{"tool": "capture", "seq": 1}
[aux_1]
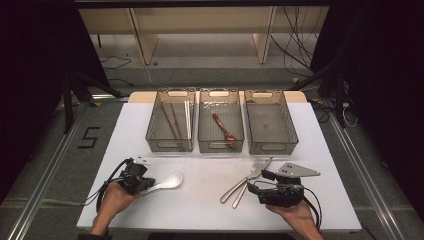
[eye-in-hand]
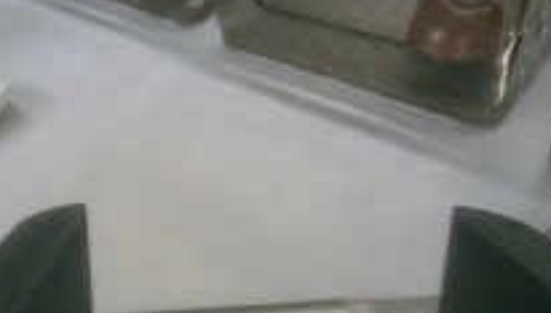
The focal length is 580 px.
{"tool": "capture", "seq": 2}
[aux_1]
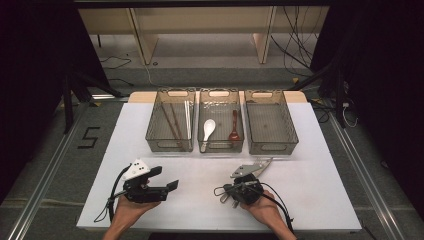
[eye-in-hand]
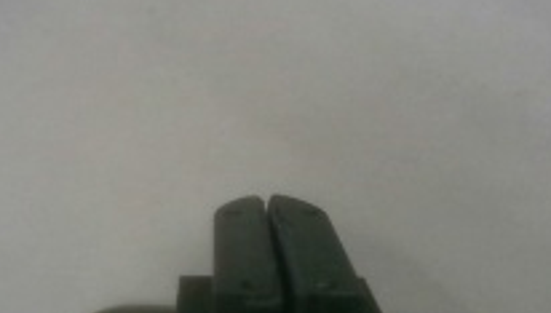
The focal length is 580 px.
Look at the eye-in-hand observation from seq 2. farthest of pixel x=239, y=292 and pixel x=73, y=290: pixel x=73, y=290
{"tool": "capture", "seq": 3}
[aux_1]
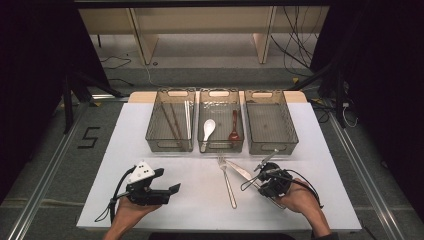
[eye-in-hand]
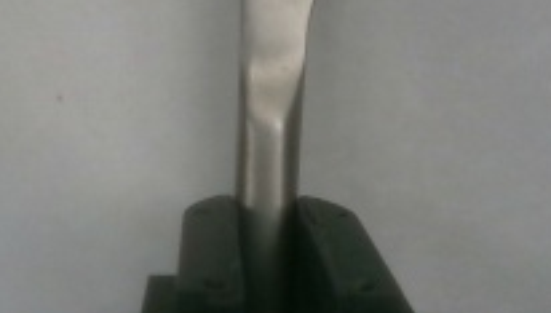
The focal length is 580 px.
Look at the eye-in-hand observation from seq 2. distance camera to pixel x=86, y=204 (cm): 12.7
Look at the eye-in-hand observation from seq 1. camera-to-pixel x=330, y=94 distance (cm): 28.1
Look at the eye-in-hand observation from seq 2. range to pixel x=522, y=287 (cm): 11.5
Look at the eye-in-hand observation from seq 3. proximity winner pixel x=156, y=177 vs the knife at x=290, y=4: knife at x=290, y=4
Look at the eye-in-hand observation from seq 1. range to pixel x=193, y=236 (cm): 22.9
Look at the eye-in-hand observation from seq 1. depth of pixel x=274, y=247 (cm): 22.1
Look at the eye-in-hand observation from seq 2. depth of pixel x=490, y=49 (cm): 14.4
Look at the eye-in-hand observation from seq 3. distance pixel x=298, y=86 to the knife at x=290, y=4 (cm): 1.3
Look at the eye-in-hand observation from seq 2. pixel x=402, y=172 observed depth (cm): 12.8
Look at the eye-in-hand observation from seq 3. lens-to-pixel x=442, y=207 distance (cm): 12.7
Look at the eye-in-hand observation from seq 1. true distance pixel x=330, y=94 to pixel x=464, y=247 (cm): 19.0
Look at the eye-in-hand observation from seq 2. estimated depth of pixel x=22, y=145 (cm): 13.5
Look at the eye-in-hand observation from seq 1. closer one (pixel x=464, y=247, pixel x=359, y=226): pixel x=464, y=247
